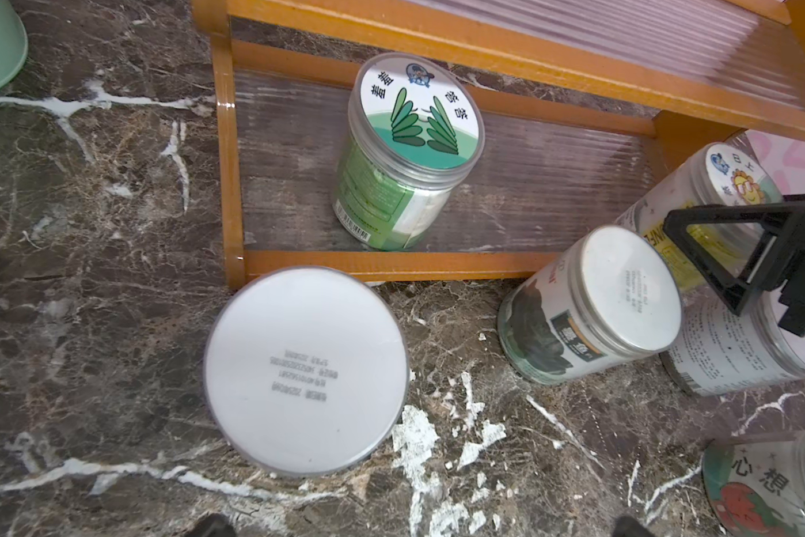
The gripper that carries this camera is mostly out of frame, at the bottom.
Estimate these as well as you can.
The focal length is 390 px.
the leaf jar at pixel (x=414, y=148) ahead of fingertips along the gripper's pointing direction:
6.7 inches
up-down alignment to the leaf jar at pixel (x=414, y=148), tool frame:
2.7 inches up
